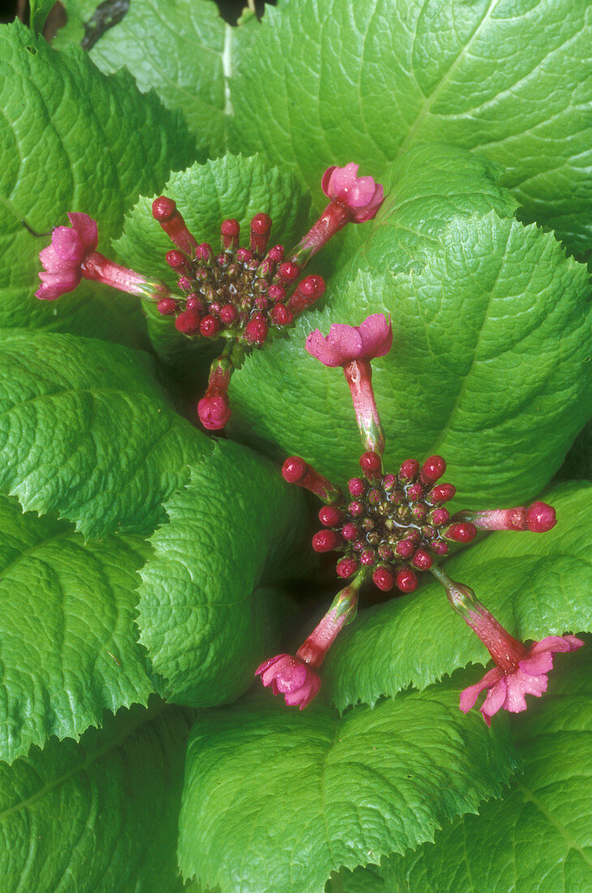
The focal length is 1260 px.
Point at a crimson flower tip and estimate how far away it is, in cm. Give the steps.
Location: (517, 679)
Edge pixels: (465, 713), (576, 637)
Apparent span = √((576 − 465)² + (713 − 637)²) = 135 px
Physical span ≈ 1.9 cm
Distance from the camera = focal length × physical span / apparent span = 1260 × 1.9 / 135 = 17.7 cm
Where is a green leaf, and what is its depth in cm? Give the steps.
Location: (218, 576)
Edge pixels: (188, 703), (249, 451)
Apparent span = √((249 − 188)² + (703 − 451)²) = 259 px
Physical span ≈ 3.9 cm
Distance from the camera = focal length × physical span / apparent span = 1260 × 3.9 / 259 = 19.0 cm
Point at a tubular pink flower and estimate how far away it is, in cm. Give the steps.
Location: (504, 654)
Edge pixels: (437, 567), (535, 696)
Apparent span = √((535 − 437)² + (696 − 567)²) = 162 px
Physical span ≈ 2.2 cm
Distance from the camera = focal length × physical span / apparent span = 1260 × 2.2 / 162 = 17.1 cm
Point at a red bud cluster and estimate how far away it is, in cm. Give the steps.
Location: (233, 282)
Edge pixels: (152, 213), (301, 312)
Apparent span = √((301 − 152)² + (312 − 213)²) = 179 px
Physical span ≈ 2.8 cm
Distance from the camera = focal length × physical span / apparent span = 1260 × 2.8 / 179 = 19.7 cm
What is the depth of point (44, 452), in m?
0.184
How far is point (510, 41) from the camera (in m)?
0.207
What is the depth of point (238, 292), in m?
0.202
